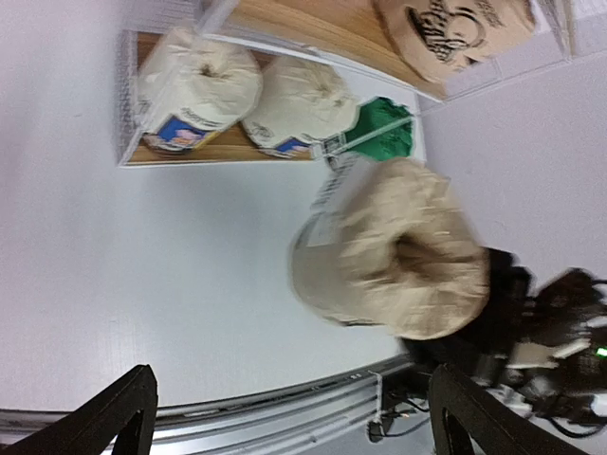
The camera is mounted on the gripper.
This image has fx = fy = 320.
The camera's distance to the bottom board located at (x=155, y=156) comes out to 34.9 centimetres.
Along the camera's viewing axis, the surface at (x=128, y=404) is 7.4 centimetres out.
The estimated distance from the bottom board located at (x=155, y=156) to the surface at (x=56, y=278) is 17.7 centimetres.
The 3D distance between the surface at (x=128, y=404) and the surface at (x=93, y=44) comes to 42.6 centimetres.
The depth of the surface at (x=240, y=430) is 36.2 centimetres.
The estimated distance from the surface at (x=282, y=324) to the surface at (x=461, y=123) is 69.3 centimetres.
